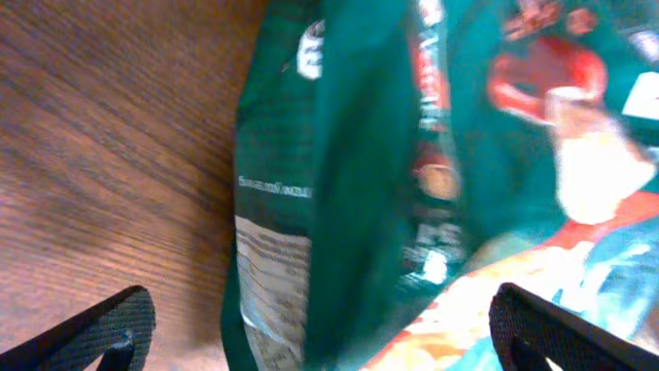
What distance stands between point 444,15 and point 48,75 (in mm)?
119

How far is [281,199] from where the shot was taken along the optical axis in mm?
79

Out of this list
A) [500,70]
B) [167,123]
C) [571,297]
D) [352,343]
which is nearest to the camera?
[352,343]

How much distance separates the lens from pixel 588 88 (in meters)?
0.119

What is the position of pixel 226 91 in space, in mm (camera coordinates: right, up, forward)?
(-40, 37, 128)

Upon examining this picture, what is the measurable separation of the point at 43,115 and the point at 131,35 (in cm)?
3.8

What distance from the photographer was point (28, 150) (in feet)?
0.336

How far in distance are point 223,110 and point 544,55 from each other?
115 mm

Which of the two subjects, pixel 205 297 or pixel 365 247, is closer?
pixel 365 247

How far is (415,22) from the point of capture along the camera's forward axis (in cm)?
7.8

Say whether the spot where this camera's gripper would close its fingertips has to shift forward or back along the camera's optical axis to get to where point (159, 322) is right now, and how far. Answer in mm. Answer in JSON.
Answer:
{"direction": "forward", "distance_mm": 27}

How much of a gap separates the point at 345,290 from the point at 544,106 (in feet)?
0.271

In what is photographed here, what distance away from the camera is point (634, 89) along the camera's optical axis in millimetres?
132

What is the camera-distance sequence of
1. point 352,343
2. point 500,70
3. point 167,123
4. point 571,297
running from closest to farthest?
1. point 352,343
2. point 500,70
3. point 167,123
4. point 571,297

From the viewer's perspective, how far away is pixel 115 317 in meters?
0.078

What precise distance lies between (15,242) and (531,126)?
0.522 feet

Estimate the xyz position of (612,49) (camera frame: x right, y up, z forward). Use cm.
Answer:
(10.8, 5.2, 12.6)

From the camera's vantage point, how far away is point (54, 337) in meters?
0.064

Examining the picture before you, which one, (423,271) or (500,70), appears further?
(500,70)

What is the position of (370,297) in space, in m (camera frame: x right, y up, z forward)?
(0.009, -0.024, 0.072)

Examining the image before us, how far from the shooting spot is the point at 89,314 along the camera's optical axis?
0.073 m

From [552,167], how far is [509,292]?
0.037 metres

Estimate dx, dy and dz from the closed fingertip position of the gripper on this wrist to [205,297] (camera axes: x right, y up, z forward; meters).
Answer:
(-0.047, -0.009, 0.034)

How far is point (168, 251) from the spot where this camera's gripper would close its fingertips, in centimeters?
6.5

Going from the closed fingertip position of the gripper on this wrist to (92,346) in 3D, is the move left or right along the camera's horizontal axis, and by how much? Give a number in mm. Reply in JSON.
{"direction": "left", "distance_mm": 49}

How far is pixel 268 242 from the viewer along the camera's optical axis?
8.3 centimetres
